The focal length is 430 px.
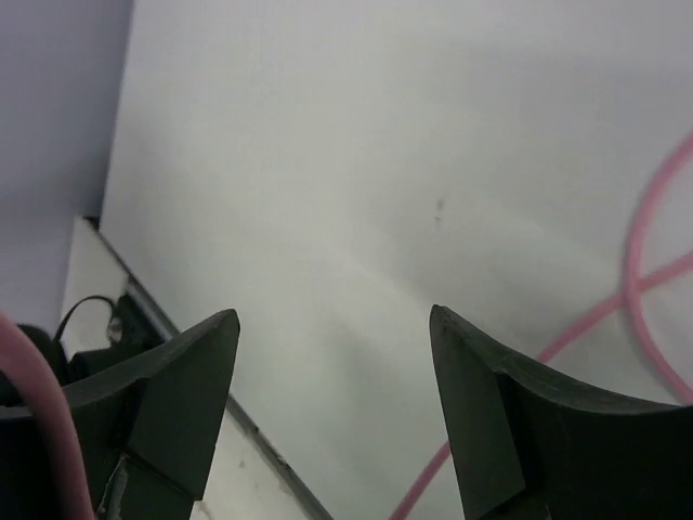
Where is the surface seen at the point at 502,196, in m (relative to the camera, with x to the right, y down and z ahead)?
(0.063, -0.027, 0.174)

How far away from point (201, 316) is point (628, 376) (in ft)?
0.967

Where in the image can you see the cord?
(633, 284)

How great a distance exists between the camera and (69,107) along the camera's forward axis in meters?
0.499

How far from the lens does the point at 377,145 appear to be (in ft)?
0.719

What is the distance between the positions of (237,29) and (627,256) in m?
0.289

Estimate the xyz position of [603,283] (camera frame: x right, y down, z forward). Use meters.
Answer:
(0.090, 0.007, 0.149)

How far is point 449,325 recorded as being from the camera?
0.413 feet

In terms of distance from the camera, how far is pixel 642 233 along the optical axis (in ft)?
0.463

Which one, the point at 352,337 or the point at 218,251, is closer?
the point at 352,337

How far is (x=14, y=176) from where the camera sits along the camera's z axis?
497 millimetres

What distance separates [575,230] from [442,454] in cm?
11.5

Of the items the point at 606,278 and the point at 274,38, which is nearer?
the point at 606,278

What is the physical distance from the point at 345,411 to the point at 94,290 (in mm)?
415

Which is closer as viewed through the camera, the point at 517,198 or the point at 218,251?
the point at 517,198

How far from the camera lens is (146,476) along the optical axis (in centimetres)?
8.4

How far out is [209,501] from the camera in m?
0.338

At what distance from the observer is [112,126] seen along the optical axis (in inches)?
20.91
